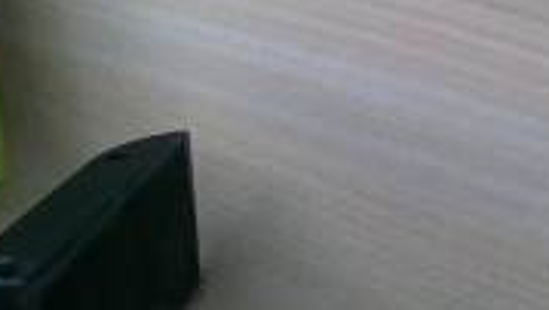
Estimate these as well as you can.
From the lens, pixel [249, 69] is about 120 mm away.
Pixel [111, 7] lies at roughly 131 mm from the camera.
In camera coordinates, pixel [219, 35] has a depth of 125 mm.
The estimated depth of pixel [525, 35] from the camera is 114 mm.
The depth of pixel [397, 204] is 104 mm.
